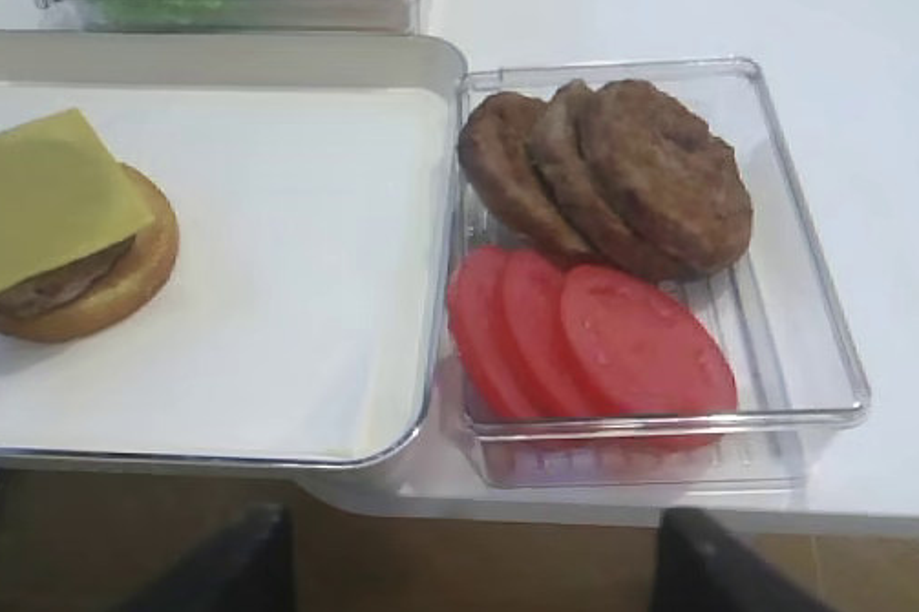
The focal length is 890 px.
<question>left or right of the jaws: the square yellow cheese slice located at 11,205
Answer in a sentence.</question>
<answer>To center on the square yellow cheese slice located at 11,205, the arm must translate left.</answer>
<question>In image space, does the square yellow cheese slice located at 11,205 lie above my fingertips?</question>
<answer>Yes.</answer>
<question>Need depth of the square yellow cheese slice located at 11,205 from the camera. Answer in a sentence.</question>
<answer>By my estimate, the square yellow cheese slice located at 11,205 is 363mm from the camera.</answer>
